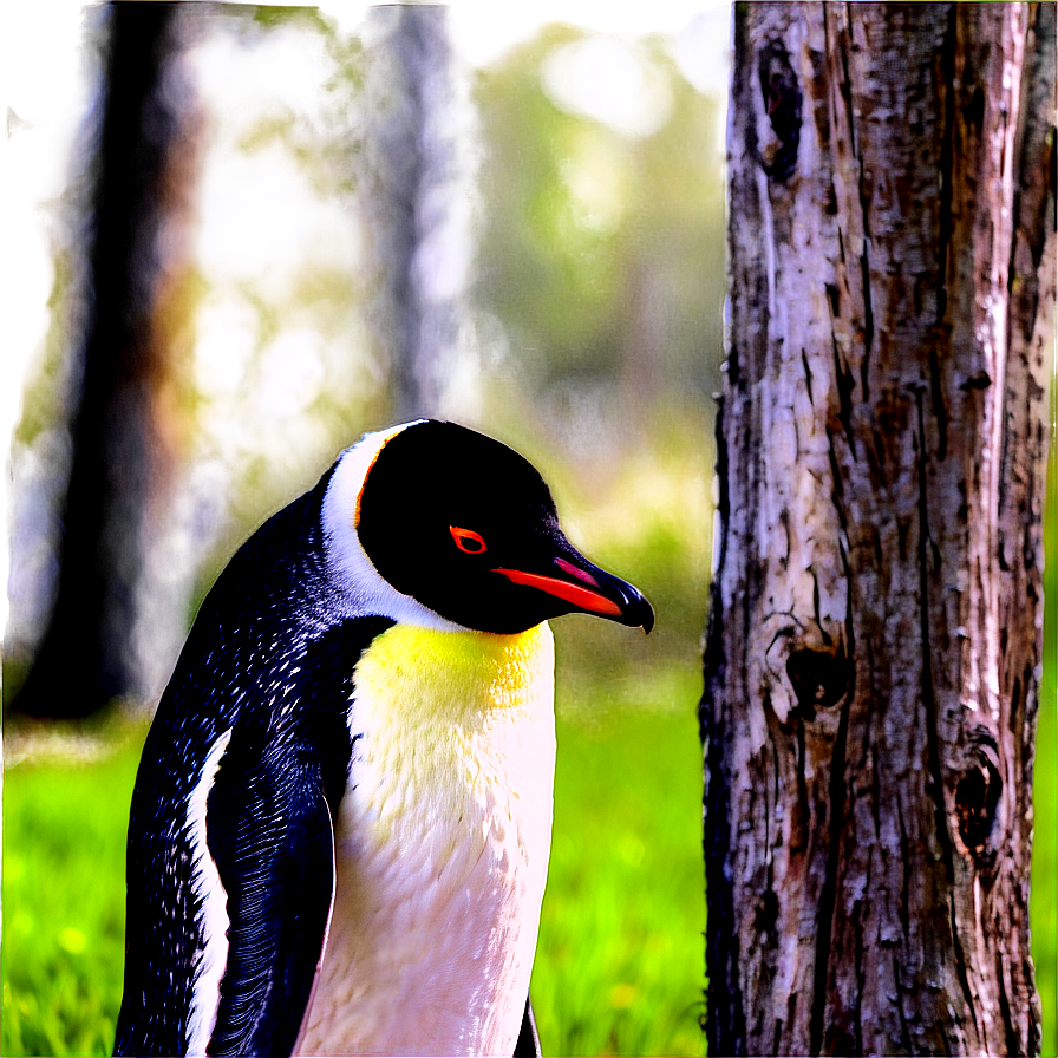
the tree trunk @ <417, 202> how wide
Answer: roughly 24.2cm
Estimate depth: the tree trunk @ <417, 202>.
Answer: Roughly 399.9cm.
